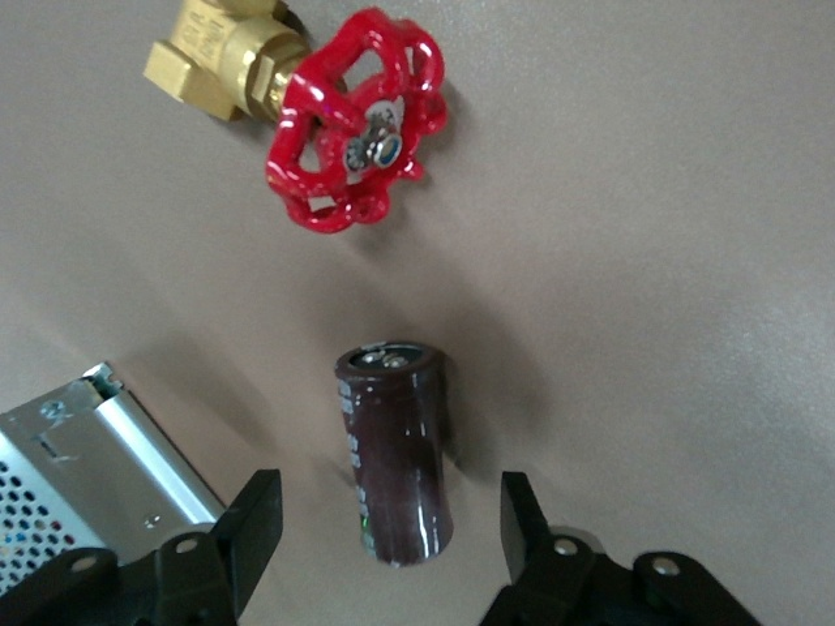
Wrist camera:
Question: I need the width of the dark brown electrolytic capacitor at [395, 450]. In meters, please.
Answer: 0.027 m.

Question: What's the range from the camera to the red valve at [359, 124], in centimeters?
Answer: 10.1 cm.

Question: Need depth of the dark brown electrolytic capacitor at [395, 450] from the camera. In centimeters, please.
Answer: 13.9 cm.

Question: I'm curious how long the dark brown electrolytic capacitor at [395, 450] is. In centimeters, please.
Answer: 6.6 cm.

